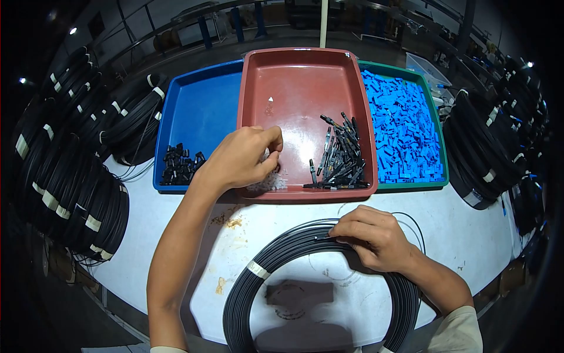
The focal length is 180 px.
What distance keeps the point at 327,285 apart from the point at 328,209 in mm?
143

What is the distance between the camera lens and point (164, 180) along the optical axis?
1.218 ft

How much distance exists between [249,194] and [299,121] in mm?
187

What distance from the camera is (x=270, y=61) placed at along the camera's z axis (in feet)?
1.303

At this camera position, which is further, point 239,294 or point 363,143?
point 363,143

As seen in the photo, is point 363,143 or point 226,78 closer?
point 363,143

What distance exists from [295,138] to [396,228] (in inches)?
10.20

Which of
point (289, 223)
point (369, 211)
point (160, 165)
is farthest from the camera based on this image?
point (160, 165)

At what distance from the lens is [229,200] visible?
1.152ft

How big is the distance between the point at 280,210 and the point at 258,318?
20.7 cm

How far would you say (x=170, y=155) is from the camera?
38.9 centimetres

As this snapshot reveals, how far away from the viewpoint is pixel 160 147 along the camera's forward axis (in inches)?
14.57

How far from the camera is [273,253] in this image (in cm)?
25.0

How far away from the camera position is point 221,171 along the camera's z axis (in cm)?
23.2

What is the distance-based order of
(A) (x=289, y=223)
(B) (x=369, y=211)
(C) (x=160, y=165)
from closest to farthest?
(B) (x=369, y=211), (A) (x=289, y=223), (C) (x=160, y=165)

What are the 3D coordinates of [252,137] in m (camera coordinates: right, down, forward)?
(-0.037, -0.055, 0.239)

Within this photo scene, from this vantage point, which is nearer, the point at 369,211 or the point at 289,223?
the point at 369,211

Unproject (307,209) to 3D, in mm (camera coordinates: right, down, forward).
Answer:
(51, 58, 336)

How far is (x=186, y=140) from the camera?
39.5cm

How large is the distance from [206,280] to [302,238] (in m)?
0.197

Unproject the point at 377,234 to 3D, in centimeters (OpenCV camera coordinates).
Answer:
(11.4, 6.5, 18.3)

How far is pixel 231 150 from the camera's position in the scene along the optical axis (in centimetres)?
23.5

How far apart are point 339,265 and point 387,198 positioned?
0.172 metres
